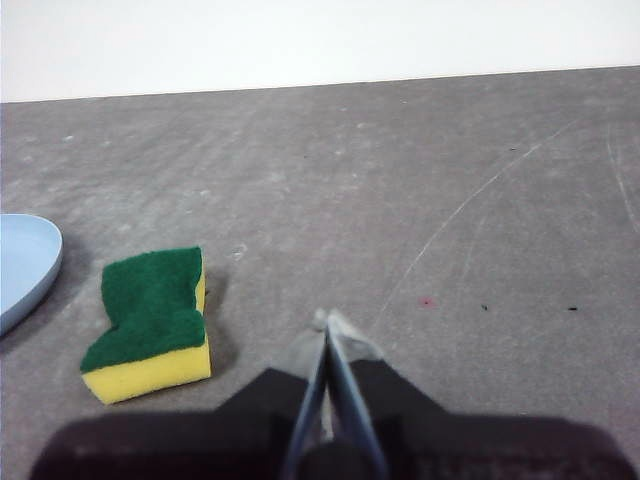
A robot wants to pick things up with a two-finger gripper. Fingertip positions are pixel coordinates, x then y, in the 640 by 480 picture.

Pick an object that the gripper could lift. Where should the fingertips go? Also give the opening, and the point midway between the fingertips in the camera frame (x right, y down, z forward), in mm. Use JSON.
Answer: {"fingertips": [[97, 331], [221, 313]], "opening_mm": 83, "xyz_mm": [-113, 56, 304]}

